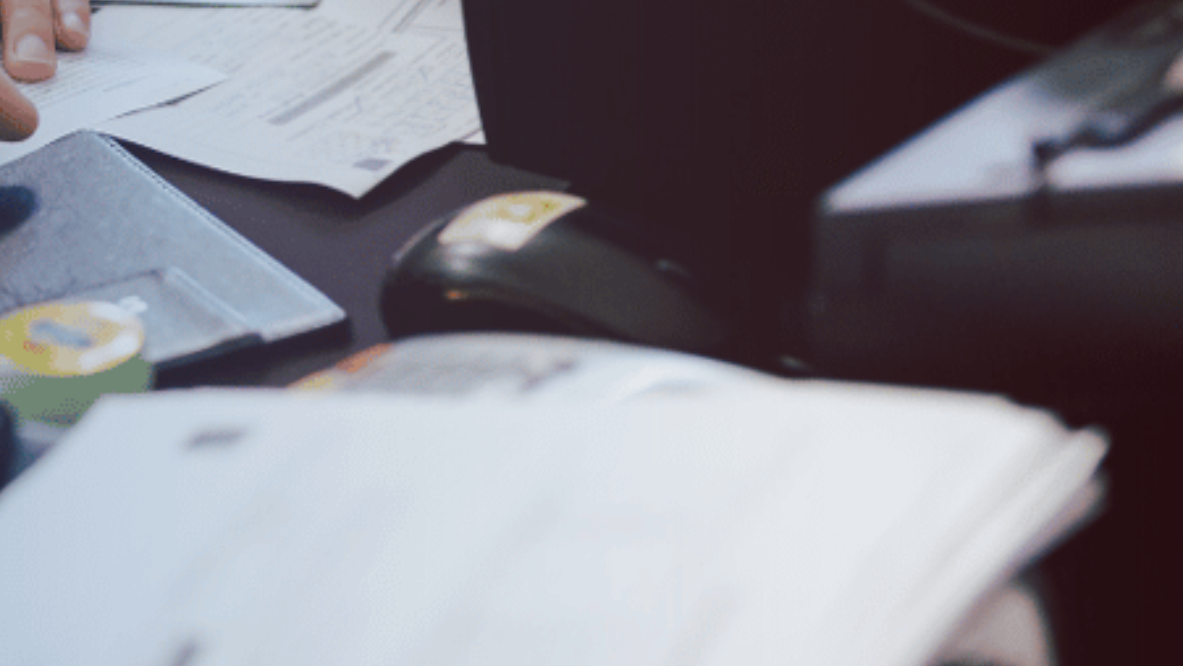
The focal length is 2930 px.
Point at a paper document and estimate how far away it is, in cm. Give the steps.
Location: (316, 56)
Edges: (108, 9), (473, 85)
Apparent size = √((473 − 108)² + (85 − 9)²) = 373 px
True size ≈ 15.3 cm
Depth = focal length × true size ÷ apparent size = 2930 × 15.3 ÷ 373 = 120.2 cm
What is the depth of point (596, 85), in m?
1.00
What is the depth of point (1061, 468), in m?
0.73
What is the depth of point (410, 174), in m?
1.10
